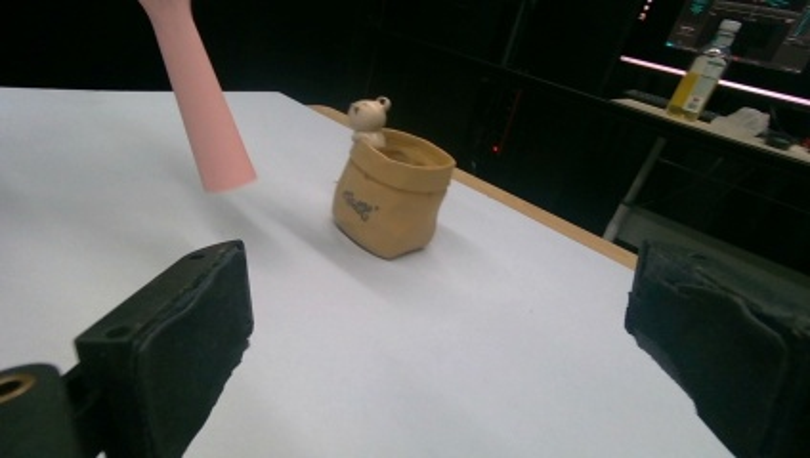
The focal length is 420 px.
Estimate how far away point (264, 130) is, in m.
0.500
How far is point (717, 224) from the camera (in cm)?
150.9
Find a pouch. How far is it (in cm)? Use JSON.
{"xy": [394, 178], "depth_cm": 28.1}
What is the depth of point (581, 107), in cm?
109.6
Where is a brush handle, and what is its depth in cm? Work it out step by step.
Pixel: (226, 170)
Endpoints: (177, 97), (218, 83)
Apparent size = √((218 − 177)² + (97 − 83)²) = 43 px
Actual size ≈ 2.4 cm
Depth = focal length × actual size ÷ apparent size = 420 × 2.4 ÷ 43 = 23.4 cm
